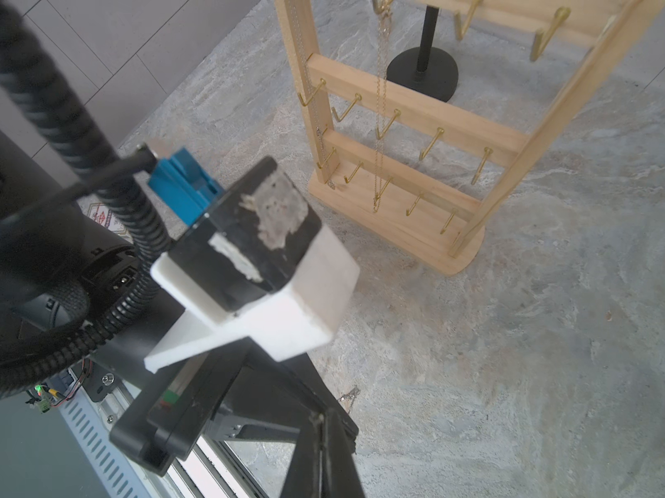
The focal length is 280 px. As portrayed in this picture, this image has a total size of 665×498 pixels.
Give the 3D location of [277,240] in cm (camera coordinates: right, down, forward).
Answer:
(-1.6, -0.2, 7.9)

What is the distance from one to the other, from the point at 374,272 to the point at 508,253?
0.570ft

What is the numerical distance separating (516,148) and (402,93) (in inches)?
3.92

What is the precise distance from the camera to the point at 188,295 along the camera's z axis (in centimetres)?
8.7

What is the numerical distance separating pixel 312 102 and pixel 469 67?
1.097ft

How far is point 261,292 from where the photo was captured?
83mm

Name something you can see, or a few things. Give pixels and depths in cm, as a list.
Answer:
- wooden stand (416, 115): 24.7 cm

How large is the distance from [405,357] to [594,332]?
215 millimetres

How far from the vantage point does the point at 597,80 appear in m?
0.153

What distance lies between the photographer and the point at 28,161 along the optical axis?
10.9 cm

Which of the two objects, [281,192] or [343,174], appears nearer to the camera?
[281,192]

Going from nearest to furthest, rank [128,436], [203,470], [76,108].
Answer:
[76,108], [128,436], [203,470]

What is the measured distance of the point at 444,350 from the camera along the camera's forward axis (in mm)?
345

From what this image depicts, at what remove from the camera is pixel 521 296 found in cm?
35.7

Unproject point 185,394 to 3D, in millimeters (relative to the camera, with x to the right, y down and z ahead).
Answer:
(-65, 60, 117)

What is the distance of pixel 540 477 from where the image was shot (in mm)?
292

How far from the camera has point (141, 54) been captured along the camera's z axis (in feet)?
1.862

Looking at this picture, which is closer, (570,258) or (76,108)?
(76,108)
